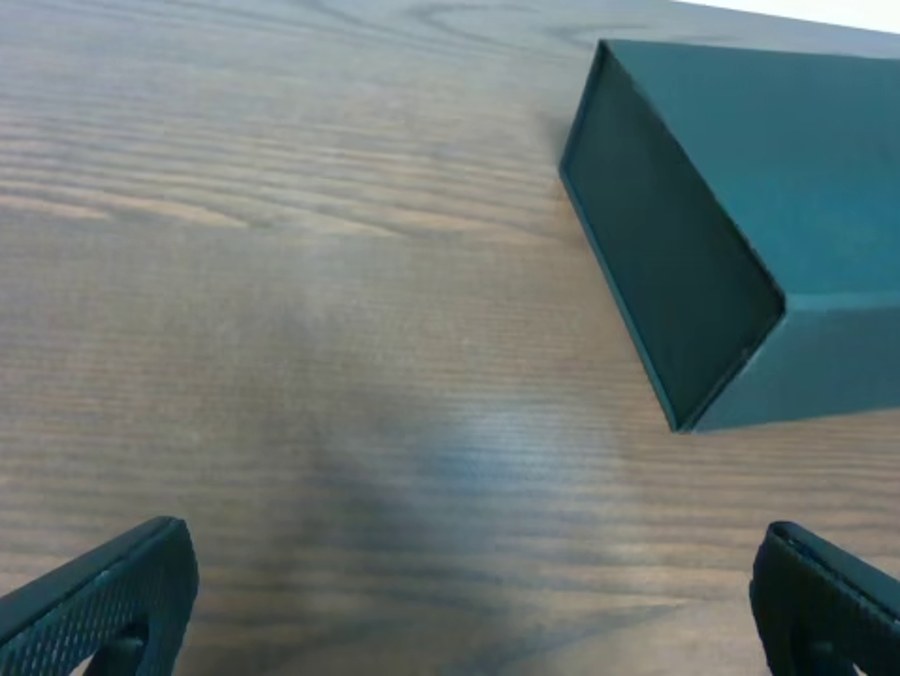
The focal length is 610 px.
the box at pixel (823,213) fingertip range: 205 millimeters
